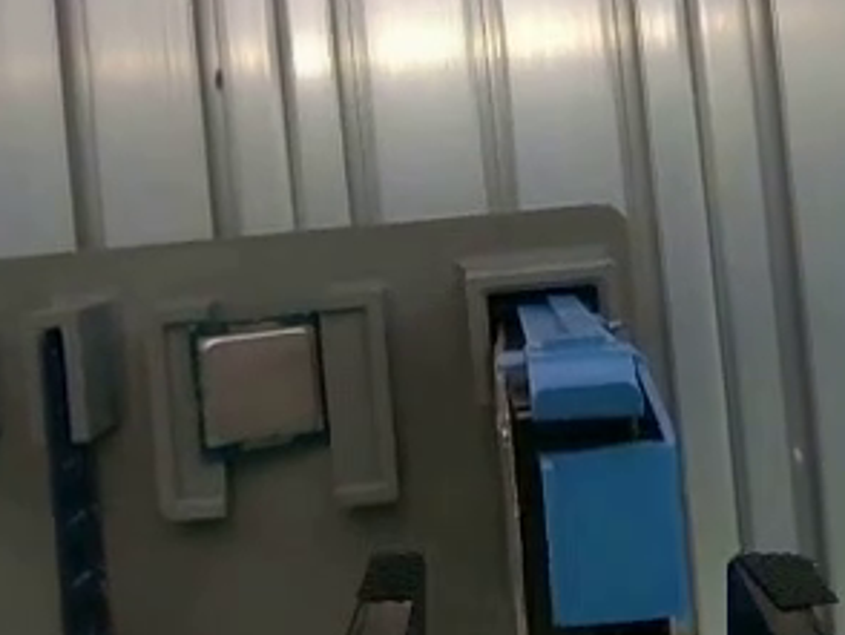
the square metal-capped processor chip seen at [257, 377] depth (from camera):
31.1 cm
